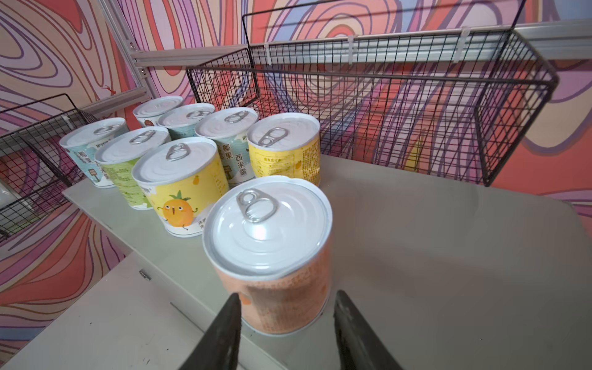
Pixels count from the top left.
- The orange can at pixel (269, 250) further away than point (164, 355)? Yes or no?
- no
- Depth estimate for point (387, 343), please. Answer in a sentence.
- In this image, the depth of point (387, 343) is roughly 12.0 cm.
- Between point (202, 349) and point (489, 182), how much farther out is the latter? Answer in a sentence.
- Subtracting the depth of point (202, 349) from that of point (489, 182) gives 12.0 cm.
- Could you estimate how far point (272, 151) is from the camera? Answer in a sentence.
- Relative to the camera, point (272, 151) sits at a depth of 18.6 cm.
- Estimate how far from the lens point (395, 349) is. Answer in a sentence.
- The distance from the camera to point (395, 349) is 11.8 cm.
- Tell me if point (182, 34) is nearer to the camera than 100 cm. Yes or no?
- yes
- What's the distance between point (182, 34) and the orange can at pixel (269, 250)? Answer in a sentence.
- Measured point to point, point (182, 34) and the orange can at pixel (269, 250) are 59.5 cm apart.
